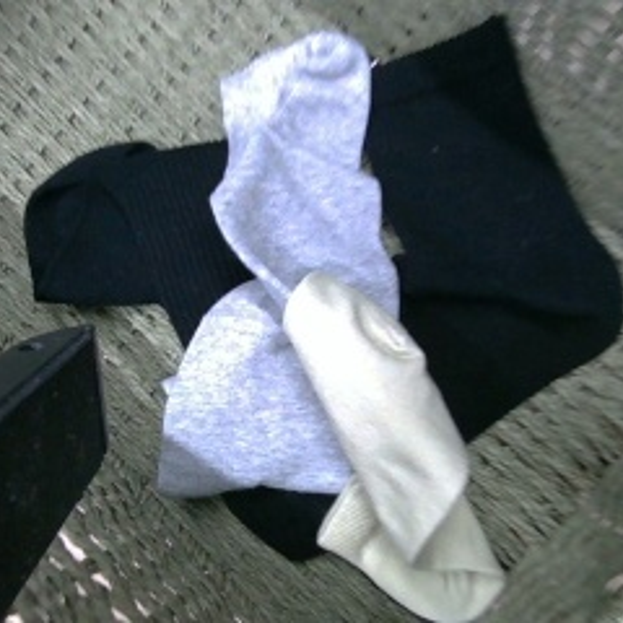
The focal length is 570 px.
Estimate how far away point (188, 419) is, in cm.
21.3
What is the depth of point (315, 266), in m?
0.21
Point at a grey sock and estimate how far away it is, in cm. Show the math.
Location: (292, 195)
Edges: (256, 484), (340, 35)
Span in the image = sqrt((340 - 256)**2 + (484 - 35)**2) = 457 px
Real span ~ 18.6 cm
Depth = focal length * real span / span in the image = 570 * 18.6 / 457 = 23.2 cm
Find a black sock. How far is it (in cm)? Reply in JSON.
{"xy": [499, 245], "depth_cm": 22.5}
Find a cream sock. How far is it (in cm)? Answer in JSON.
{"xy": [382, 416], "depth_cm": 18.0}
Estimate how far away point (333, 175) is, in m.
0.23
